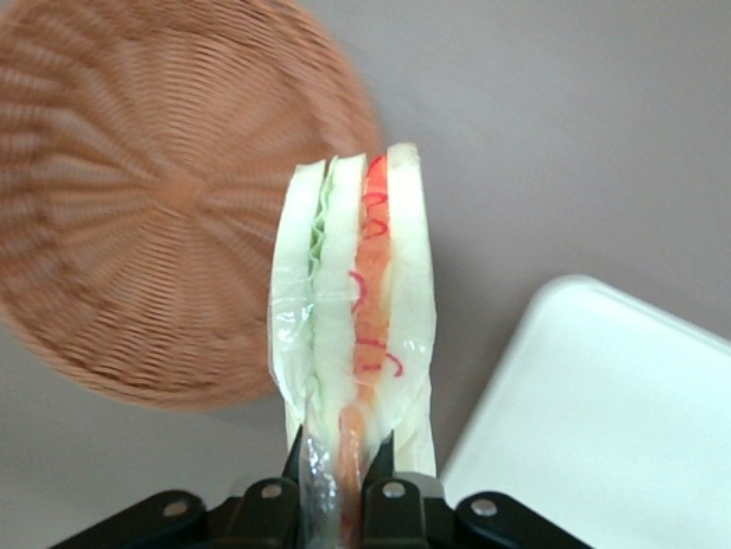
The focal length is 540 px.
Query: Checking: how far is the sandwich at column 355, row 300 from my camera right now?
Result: Somewhere near 14.3cm.
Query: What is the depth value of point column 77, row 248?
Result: Somewhere near 40.8cm.
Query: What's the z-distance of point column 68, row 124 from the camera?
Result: The depth is 39.3cm.
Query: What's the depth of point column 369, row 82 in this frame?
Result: About 37.4cm from the camera.
